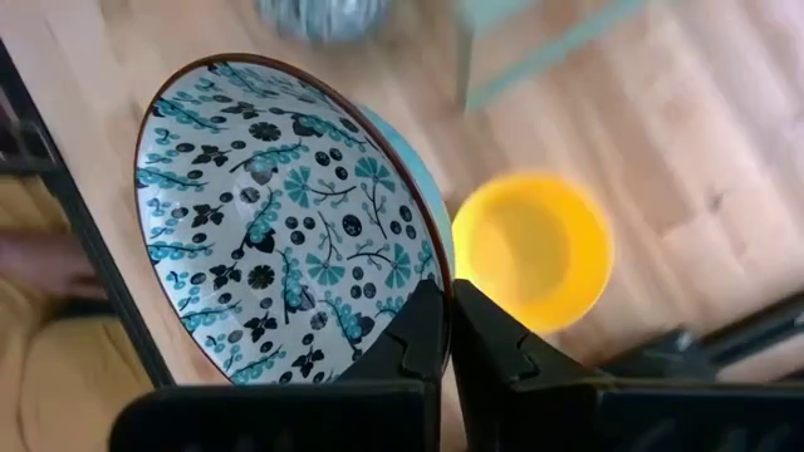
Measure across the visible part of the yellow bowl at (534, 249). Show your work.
Physical span ≈ 11.8 cm
Edges: (468, 197), (601, 293)
Span in pixels = √((601 - 468)² + (293 - 197)²) = 164 px
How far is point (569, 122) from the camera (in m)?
0.337
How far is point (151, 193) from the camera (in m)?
0.145
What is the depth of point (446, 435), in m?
0.363
